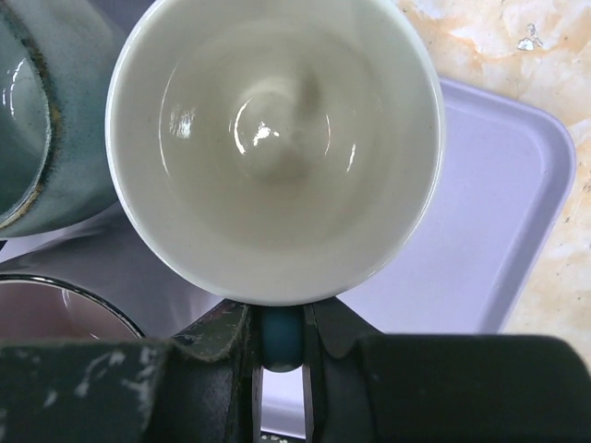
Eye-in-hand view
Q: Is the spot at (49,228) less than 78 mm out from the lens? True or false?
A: false
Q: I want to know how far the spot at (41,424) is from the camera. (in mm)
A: 29
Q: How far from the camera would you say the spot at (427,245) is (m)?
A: 0.204
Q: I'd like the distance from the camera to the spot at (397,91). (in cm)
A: 10.2
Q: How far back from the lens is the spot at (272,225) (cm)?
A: 12.0
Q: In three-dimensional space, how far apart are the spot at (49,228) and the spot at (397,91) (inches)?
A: 4.9
